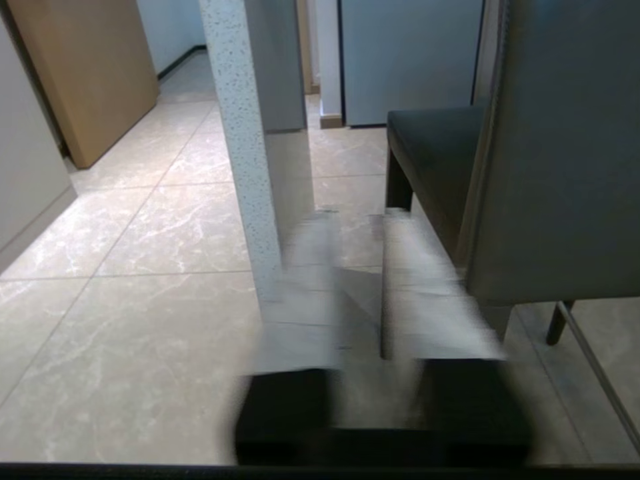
the white side panel located at (x=241, y=147) / the floor tiles located at (x=111, y=313) distance: 36.8 inches
the white side panel located at (x=241, y=147) depth from viewpoint: 17.7 inches
the floor tiles located at (x=111, y=313) depth estimate: 46.5 inches
the point at (x=483, y=294) distance from viewpoint: 14.4 inches
